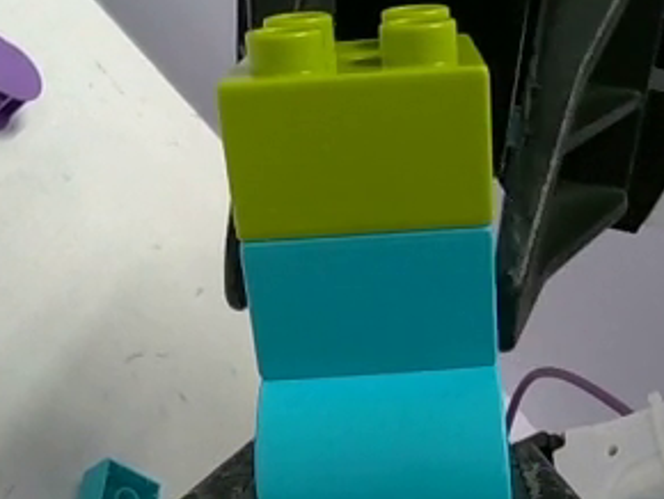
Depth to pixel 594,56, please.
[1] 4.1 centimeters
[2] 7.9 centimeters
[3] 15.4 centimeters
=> 3
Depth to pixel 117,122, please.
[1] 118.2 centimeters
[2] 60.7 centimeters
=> 2
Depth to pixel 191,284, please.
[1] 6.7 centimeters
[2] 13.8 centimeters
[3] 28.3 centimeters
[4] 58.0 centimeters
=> 4
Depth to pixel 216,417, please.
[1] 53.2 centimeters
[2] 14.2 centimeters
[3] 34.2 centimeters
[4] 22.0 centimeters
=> 1
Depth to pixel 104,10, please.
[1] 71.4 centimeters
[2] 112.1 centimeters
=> 1
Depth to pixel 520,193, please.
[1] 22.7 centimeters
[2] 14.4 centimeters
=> 2
